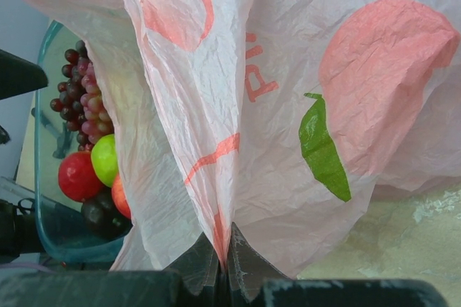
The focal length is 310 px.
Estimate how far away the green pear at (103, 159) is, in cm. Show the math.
Actual size ≈ 6.3 cm
Opposite edges: (101, 137), (107, 186)
Size in the image = √((107 - 101)² + (186 - 137)²) = 49 px
Depth = focal length · actual size / size in the image = 310 · 6.3 / 49 = 39.9 cm
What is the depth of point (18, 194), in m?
0.64
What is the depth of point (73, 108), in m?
0.45
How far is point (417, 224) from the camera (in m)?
0.25
